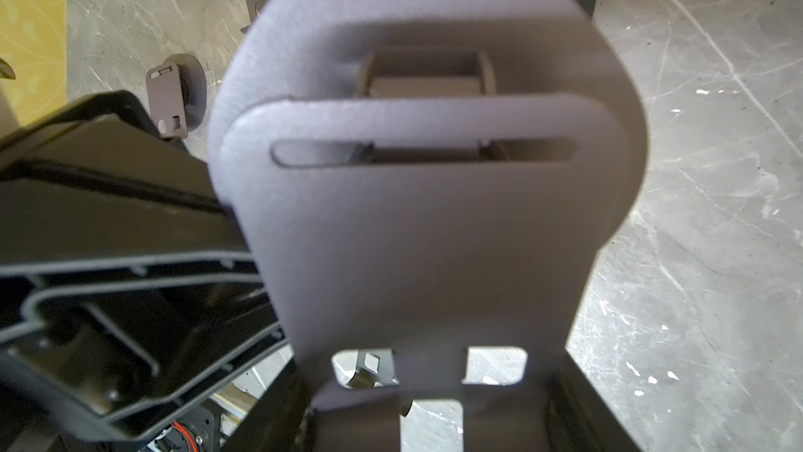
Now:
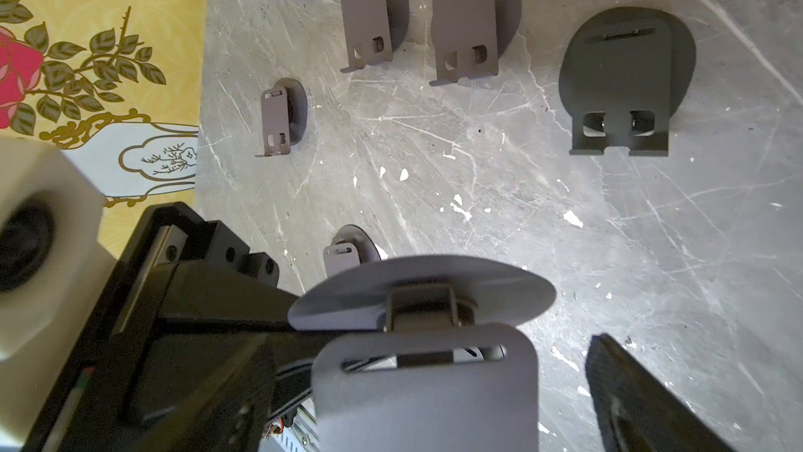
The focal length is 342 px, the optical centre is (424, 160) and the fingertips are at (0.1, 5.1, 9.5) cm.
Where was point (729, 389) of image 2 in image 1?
[655, 293]
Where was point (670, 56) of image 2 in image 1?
out of view
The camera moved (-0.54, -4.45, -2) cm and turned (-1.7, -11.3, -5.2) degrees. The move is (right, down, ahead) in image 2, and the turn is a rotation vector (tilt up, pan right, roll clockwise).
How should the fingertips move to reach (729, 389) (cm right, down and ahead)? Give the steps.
In image 1: (655, 293)
Lens distortion: small, but non-square pixels can throw off triangulation
Depth ≈ 22.2 cm
Right of the camera ≈ 19.8 cm
Down from the camera ≈ 13.9 cm
From the fingertips = (right, down, depth) − fingertips = (19.8, 13.9, 22.2) − (0.1, 5.1, 9.5) = (19.7, 8.8, 12.7) cm
Is that point where the fingertips would close? no
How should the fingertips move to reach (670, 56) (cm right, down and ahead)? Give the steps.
In image 1: out of view, so can't triangulate
Depth ≈ 21.6 cm
Right of the camera ≈ 15.5 cm
Down from the camera ≈ -6.1 cm
From the fingertips = (right, down, depth) − fingertips = (15.5, -6.1, 21.6) − (0.1, 5.1, 9.5) = (15.4, -11.2, 12.1) cm
Is that point where the fingertips would close? no
